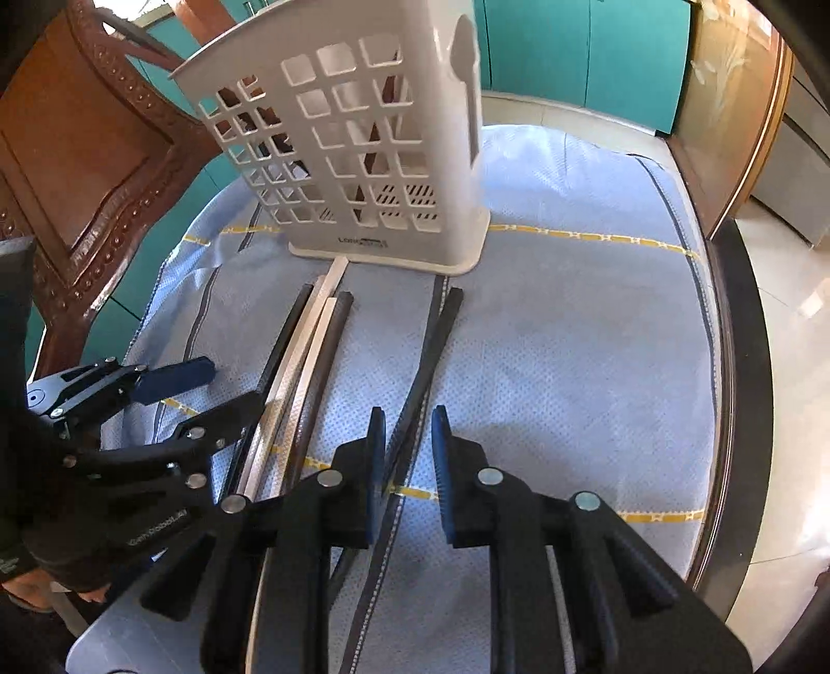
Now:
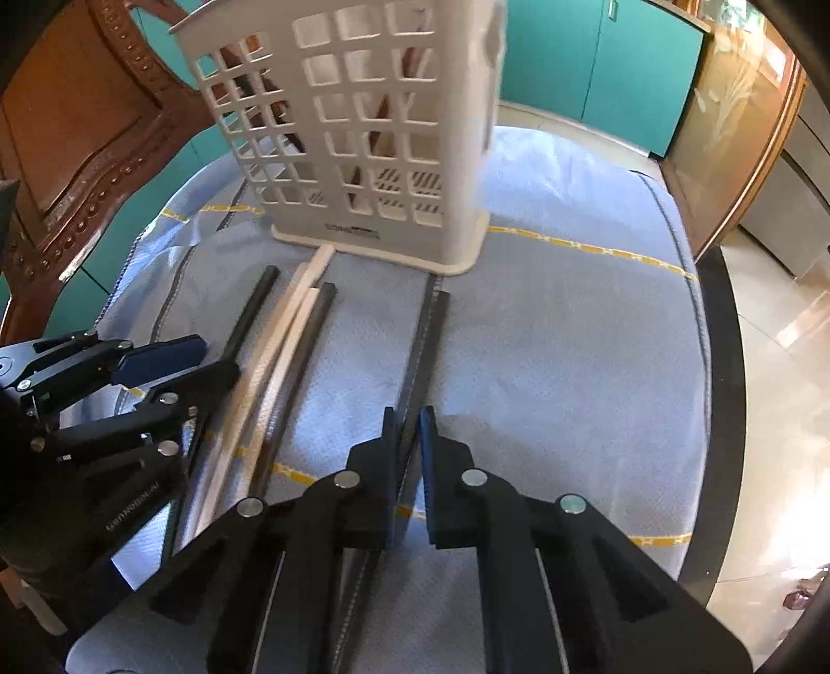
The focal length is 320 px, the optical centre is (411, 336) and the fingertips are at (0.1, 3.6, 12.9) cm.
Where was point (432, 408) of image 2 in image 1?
[444, 407]
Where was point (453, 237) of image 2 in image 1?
[453, 240]
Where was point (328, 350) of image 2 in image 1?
[348, 352]
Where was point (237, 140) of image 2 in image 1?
[246, 169]
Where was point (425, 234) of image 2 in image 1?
[427, 240]
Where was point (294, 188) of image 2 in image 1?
[304, 208]
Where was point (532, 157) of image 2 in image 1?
[528, 153]
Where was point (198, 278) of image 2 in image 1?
[224, 297]
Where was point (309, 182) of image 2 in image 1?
[317, 202]
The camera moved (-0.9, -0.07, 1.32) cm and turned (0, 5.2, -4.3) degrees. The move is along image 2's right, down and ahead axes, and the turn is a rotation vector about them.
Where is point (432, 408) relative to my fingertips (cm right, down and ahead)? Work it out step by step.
Match in image 1: (444, 407)
Lens distortion: small
Without the rotation = (444, 407) rotated by (0, -5.2, 4.3) degrees = (409, 408)
Shift in x = 409 - 432 = -23 px
Pixels from centre = 409 - 411 = -2 px
Depth = (focal length · move right - pixels from centre · move ahead) / shift = (320 · (-0.9) - (-2) · 1.32) / (-23) = (-288 - (-2.64)) / (-23) = -285.36 / (-23) = 12.4 cm
Right of the camera = (x - centre x) · depth / focal length = (432 - 411) · 12.4 / 320 = 0.8 cm
Down from the camera = (y - centre y) · depth / focal length = (408 - 336) · 12.4 / 320 = 2.8 cm
From the fingertips = (right, down, depth) - fingertips = (0.8, 2.8, 12.4) - (0.1, 3.6, 12.9) = (0.7, -0.8, -0.5) cm
Between the fingers? yes
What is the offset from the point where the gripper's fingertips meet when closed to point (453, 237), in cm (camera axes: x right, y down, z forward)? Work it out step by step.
Match in image 1: (453, 240)
Lens distortion: small
Without the rotation = (453, 240) rotated by (0, -5.2, 4.3) degrees = (431, 243)
Shift in x = 431 - 453 = -22 px
Pixels from centre = 431 - 411 = 20 px
Depth = (focal length · move right - pixels from centre · move ahead) / shift = (320 · (-0.9) - 20 · 1.32) / (-22) = (-288 - 26.4) / (-22) = -314.4 / (-22) = 14.3 cm
Right of the camera ≈ 1.9 cm
Down from the camera ≈ -4.6 cm
From the fingertips = (right, down, depth) - fingertips = (1.9, -4.6, 14.3) - (0.1, 3.6, 12.9) = (1.8, -8.2, 1.4) cm
Between the fingers? no
